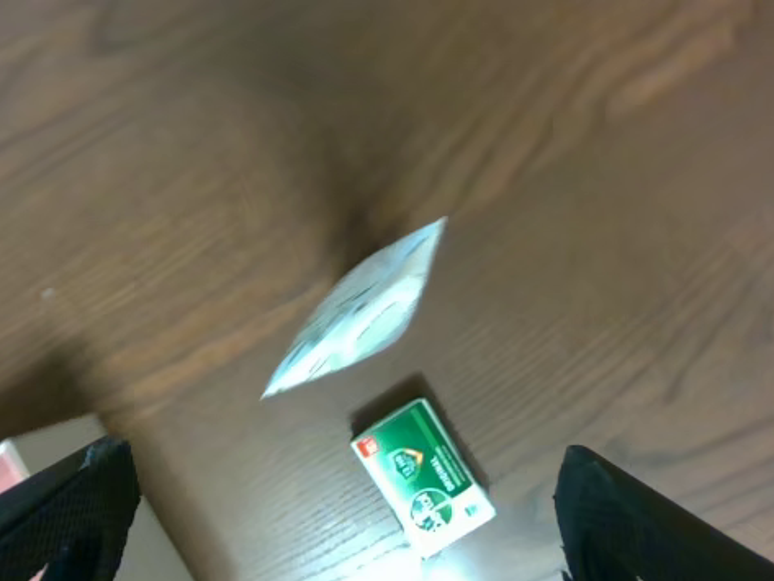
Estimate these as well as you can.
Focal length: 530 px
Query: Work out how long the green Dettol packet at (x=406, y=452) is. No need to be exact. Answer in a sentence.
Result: A ruler laid along the green Dettol packet at (x=406, y=452) would read about 8cm.
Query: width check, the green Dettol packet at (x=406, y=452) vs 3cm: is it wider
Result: yes
